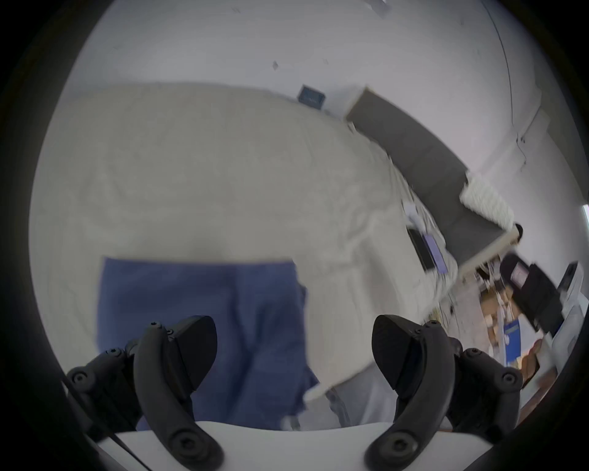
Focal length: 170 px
Estimate the distance that separates the spot at pixel <205, 269> and the spot at pixel <340, 373>. I need it in cm. Leave out the unit. 22.5
Along the viewing direction, how far away is the spot at pixel <245, 89>? I need it in cm. Leave out the unit. 61.1
What is the distance between the spot at pixel <245, 89> and the spot at pixel <422, 228>, measured point to point? I need it in cm. Leave out the unit. 96.9
How far is the spot at pixel <340, 373> from where the picture was taken? I need it in cm. Leave out the unit. 18.7
How far off is the spot at pixel <422, 228> from whoever took this picture? I need it in cm. Leave out the unit. 50.7
I want the depth gap: how far behind the spot at pixel <205, 269> is the spot at pixel <441, 225>? I need it in cm. Leave out the unit. 36.5
How far from the camera would you say the spot at pixel <417, 120> is? I need it in cm. Leave out the unit. 59.5
